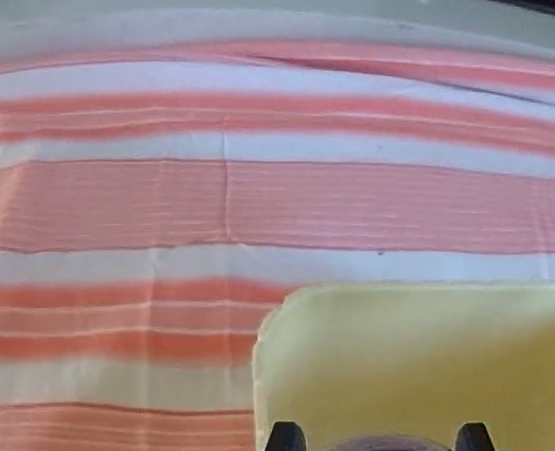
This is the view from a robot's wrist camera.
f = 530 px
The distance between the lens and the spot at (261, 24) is 44.4 centimeters.
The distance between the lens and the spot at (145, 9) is 44.0 centimeters.
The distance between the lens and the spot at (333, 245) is 33.7 centimeters.
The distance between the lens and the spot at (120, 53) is 44.2 centimeters.
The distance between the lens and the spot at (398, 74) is 44.8 centimeters.
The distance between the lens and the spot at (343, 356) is 17.6 centimeters.
